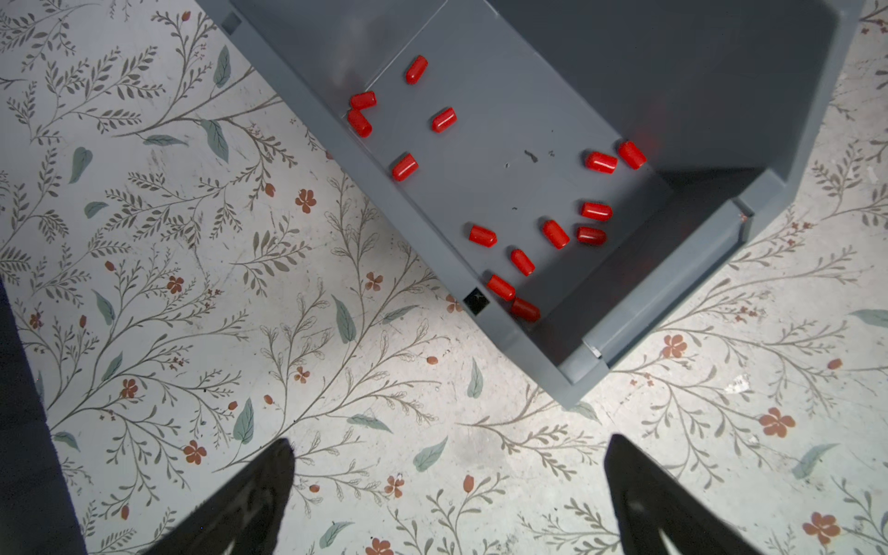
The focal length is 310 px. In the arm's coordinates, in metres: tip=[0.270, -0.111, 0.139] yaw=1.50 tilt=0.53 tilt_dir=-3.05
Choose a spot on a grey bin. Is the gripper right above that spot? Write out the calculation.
Grey bin: at (707, 79)
Spot straight below the gripper: (461, 362)
Gap right in the image ≈ 0.114 m
Gap up in the image ≈ 0.134 m
Image right, in the arm's axes = (cos(yaw), sin(yaw)) = (cos(1.50), sin(1.50)) = (0.071, 0.997)
Image up, in the arm's axes = (-sin(yaw), cos(yaw)) = (-0.997, 0.071)
Move = gap right × image right + gap up × image up = 0.114 × (0.071, 0.997) + 0.134 × (-0.997, 0.071) = (-0.126, 0.123) m
New position = tip + move = (0.270, -0.111) + (-0.126, 0.123) = (0.144, 0.012) m
Distance to move = √((-0.126)² + 0.123²) = 0.176 m
Lined up (within 0.02 m)? 0.176 ≥ 0.02, so no
